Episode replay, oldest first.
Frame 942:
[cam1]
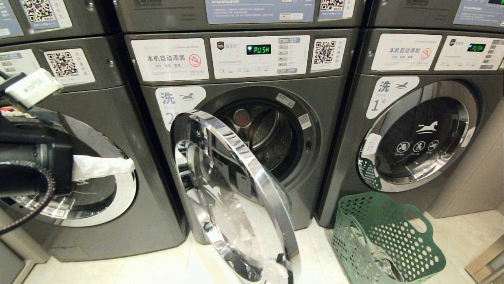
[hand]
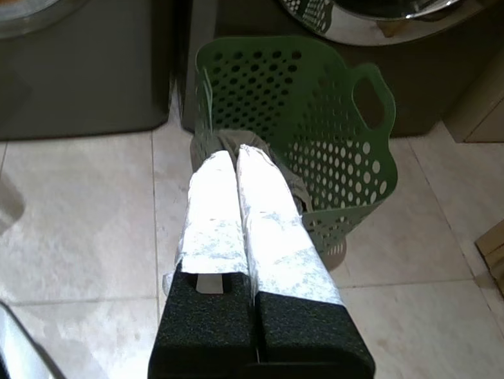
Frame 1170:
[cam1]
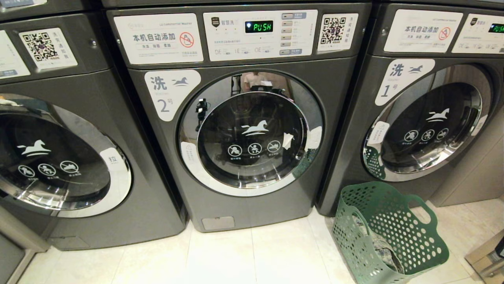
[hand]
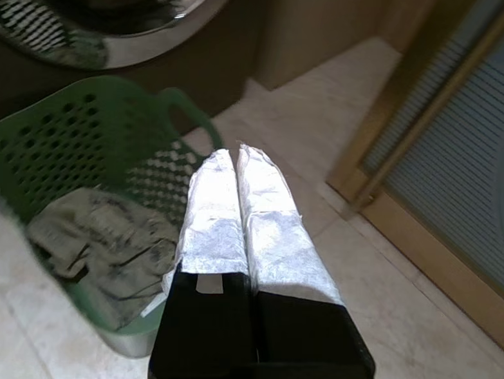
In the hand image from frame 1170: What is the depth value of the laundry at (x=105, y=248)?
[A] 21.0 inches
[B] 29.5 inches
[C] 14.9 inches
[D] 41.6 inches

B

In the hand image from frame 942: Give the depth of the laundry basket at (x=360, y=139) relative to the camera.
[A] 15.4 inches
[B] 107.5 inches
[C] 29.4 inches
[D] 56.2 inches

C

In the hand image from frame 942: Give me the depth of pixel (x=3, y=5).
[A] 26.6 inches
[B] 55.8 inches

A

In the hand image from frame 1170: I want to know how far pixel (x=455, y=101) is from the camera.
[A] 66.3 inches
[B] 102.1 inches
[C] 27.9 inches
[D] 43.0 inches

C

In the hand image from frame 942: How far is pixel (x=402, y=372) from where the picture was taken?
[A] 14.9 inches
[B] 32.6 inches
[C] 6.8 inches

B

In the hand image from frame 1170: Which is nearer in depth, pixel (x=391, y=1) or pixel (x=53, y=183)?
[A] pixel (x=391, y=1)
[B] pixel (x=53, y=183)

B

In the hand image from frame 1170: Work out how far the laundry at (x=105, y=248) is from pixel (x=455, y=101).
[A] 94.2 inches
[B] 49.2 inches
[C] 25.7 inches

C

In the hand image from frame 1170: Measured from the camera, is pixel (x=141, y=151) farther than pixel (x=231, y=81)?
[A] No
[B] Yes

A

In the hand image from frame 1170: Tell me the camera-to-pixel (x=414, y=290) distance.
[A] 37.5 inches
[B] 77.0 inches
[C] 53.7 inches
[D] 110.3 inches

A

